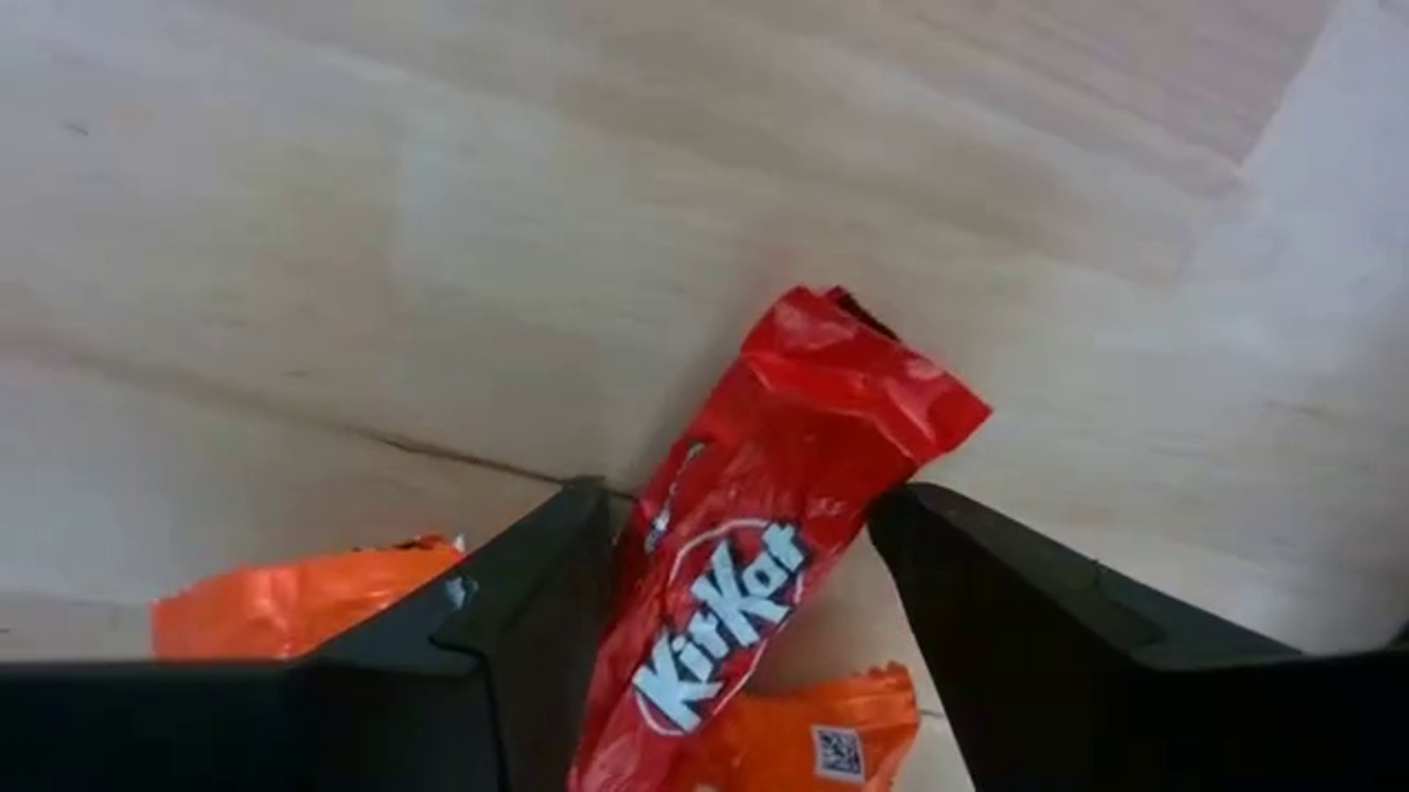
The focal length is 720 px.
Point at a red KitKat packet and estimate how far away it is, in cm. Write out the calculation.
Position in the image: (758, 548)
Opposite edges: (647, 484), (793, 611)
Size in pixels = sqrt((793 - 647)^2 + (611 - 484)^2) = 194 px
Real size: about 2.7 cm
Distance from the camera = focal length * real size / size in pixels = 720 * 2.7 / 194 = 10.0 cm
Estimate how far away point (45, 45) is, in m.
0.08
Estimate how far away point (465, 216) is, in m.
0.09
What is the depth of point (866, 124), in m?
0.09
